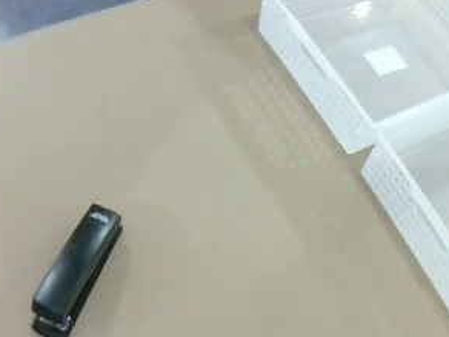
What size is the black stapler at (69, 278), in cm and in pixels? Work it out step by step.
Real span ≈ 12.0 cm
Opposite edges: (41, 335), (105, 208)
Span in the image = sqrt((105 - 41)^2 + (335 - 208)^2) = 142 px
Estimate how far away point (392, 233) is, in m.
0.555
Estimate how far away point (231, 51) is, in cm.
61.6
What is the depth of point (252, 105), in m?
0.591
